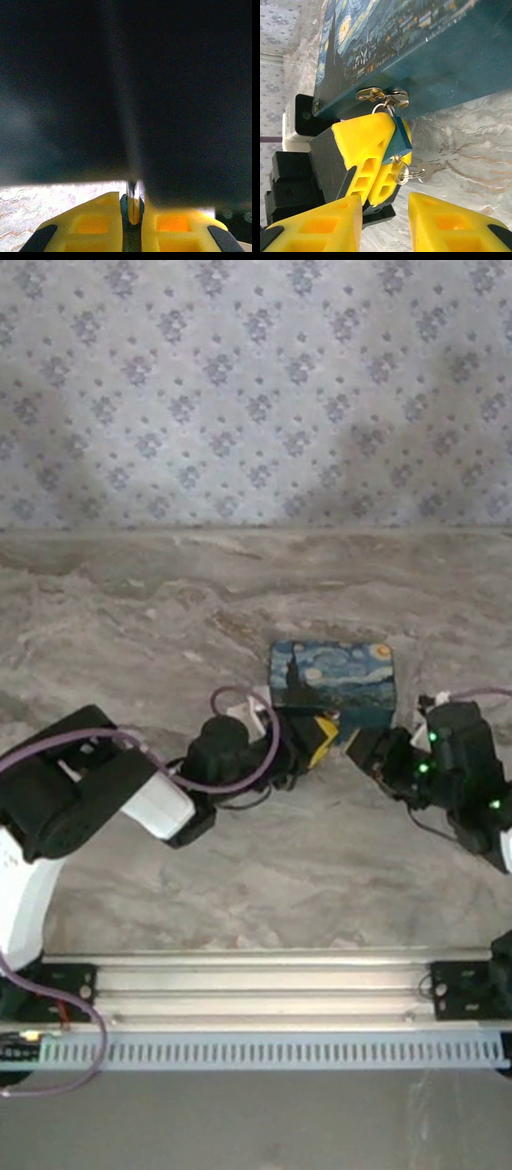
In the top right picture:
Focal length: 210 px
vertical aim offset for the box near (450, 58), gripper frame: Up by 0.060 m.
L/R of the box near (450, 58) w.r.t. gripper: Right.
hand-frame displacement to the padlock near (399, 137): Right by 0.009 m, up by 0.011 m, forward by 0.043 m.
